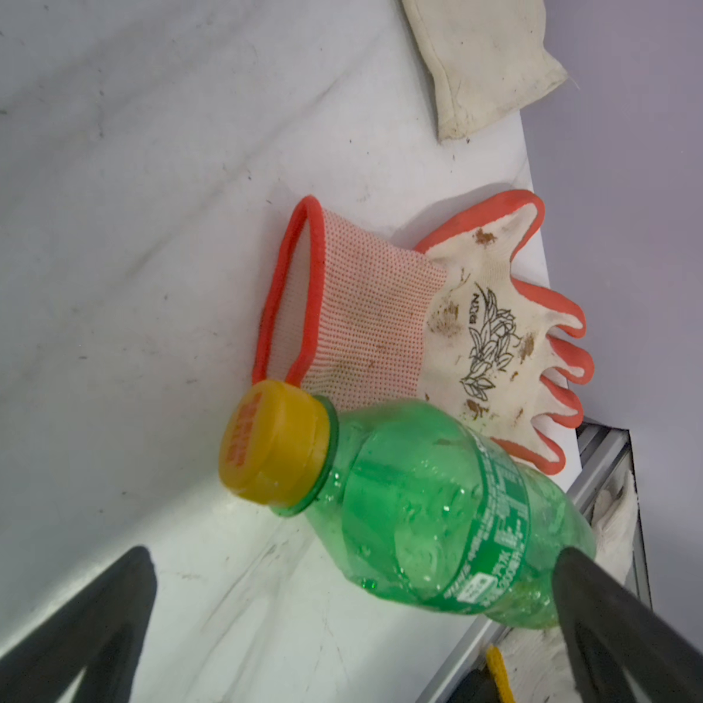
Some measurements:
Question: Does the glove located at (385, 323) fail to be farther from the lens than the yellow cap located at (276, 437)?
Answer: no

Question: After rotating the image 180 degrees, does the glove located at (385, 323) appear to the left of the yellow cap located at (276, 437)?
Answer: yes

Question: If the yellow cap located at (276, 437) is dragged toward the glove located at (385, 323), which side of the yellow cap located at (276, 437) leads, left or right?
Answer: right

